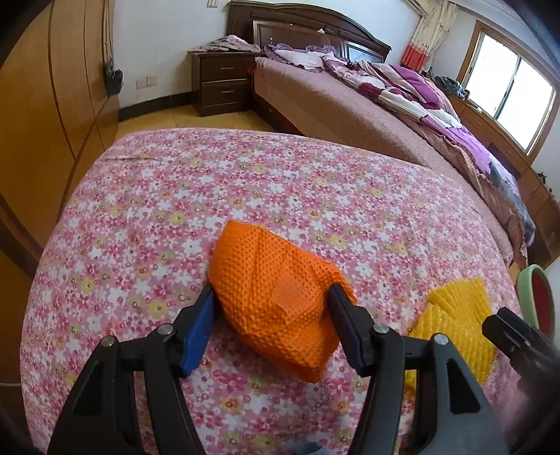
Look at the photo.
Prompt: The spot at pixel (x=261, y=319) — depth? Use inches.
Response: Roughly 3.5 inches.

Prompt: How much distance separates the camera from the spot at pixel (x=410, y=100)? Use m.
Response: Roughly 1.055 metres.

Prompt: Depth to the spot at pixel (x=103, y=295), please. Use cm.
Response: Roughly 10.1 centimetres.

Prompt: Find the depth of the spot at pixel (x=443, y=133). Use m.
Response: Roughly 0.634 metres.

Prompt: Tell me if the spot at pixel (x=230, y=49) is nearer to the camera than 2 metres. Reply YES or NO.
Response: YES.

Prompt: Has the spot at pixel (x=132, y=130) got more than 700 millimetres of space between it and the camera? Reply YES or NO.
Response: YES.

